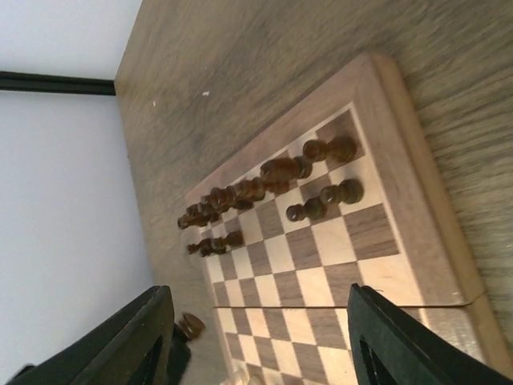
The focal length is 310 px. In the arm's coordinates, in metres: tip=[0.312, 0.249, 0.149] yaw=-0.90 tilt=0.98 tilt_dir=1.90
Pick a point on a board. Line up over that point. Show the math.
Board: pixel (396, 242)
Where the gripper would land: (436, 241)
Gap right in the image ≈ -0.021 m
Gap up in the image ≈ -0.006 m
Image right, in the arm's axes = (cos(yaw), sin(yaw)) = (cos(-0.90), sin(-0.90)) = (0.622, -0.783)
Image up, in the arm's axes = (-sin(yaw), cos(yaw)) = (0.783, 0.622)
Move = gap right × image right + gap up × image up = -0.021 × (0.622, -0.783) + (-0.006) × (0.783, 0.622) = (-0.018, 0.013) m
Goal = tip + move = (0.312, 0.249) + (-0.018, 0.013) = (0.294, 0.262) m
Distance to move = √((-0.018)² + 0.013²) = 0.022 m
Lined up before the move (within 0.02 m)? 0.022 ≥ 0.02, so no
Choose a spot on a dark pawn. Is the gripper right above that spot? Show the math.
Dark pawn: pixel (348, 192)
Where the gripper would land: (436, 241)
Gap right in the image ≈ -0.047 m
Gap up in the image ≈ 0.019 m
Image right, in the arm's axes = (cos(yaw), sin(yaw)) = (cos(-0.90), sin(-0.90)) = (0.622, -0.783)
Image up, in the arm's axes = (-sin(yaw), cos(yaw)) = (0.783, 0.622)
Move = gap right × image right + gap up × image up = -0.047 × (0.622, -0.783) + 0.019 × (0.783, 0.622) = (-0.014, 0.049) m
Goal = tip + move = (0.312, 0.249) + (-0.014, 0.049) = (0.298, 0.298) m
Distance to move = √((-0.014)² + 0.049²) = 0.051 m
Lined up (within 0.02 m)? 0.051 ≥ 0.02, so no
